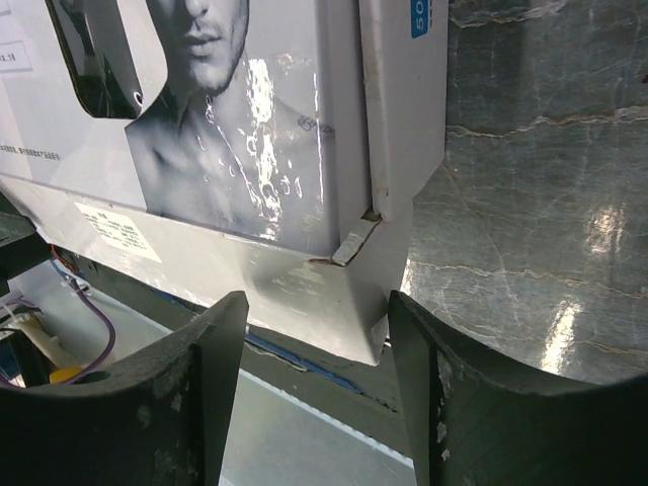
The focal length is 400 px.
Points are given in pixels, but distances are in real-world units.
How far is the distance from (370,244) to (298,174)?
32 millimetres

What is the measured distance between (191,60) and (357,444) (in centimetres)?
32.3

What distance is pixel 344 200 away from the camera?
0.110 m

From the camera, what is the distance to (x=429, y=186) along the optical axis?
0.180 metres

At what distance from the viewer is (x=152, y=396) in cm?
6.6

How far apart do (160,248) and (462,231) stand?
137mm

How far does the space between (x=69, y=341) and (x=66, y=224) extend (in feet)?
2.086

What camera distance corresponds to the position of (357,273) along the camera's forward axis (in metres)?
0.120

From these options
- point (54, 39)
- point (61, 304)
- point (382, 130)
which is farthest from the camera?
point (61, 304)

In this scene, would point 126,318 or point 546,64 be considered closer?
point 546,64

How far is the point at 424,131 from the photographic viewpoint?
14.0cm

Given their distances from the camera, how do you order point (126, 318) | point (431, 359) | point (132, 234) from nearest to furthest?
point (431, 359)
point (132, 234)
point (126, 318)

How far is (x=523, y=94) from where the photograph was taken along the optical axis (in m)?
0.141

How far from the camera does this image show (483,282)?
0.191 metres

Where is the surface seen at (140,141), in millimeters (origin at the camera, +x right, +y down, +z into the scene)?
(-68, -39, 148)

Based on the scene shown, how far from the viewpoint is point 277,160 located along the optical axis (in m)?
0.110

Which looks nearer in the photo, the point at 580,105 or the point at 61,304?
the point at 580,105

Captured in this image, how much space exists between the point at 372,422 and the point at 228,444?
0.312 m

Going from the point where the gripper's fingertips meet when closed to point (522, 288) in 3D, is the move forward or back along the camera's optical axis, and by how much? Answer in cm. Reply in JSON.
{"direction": "forward", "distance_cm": 3.2}

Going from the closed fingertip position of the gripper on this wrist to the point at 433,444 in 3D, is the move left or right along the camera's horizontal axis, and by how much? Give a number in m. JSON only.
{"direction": "right", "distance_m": 0.028}

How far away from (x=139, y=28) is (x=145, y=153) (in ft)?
0.141

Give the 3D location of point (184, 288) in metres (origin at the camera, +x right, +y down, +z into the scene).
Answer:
(-0.066, 0.021, 0.189)

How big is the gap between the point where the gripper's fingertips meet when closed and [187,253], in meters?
0.058

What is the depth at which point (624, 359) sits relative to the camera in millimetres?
172

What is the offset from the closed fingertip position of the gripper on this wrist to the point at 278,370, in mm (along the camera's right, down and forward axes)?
(-35, 88, 192)

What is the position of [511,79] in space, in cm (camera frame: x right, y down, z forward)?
(6.8, -5.9, 14.1)

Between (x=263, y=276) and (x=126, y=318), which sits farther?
(x=126, y=318)
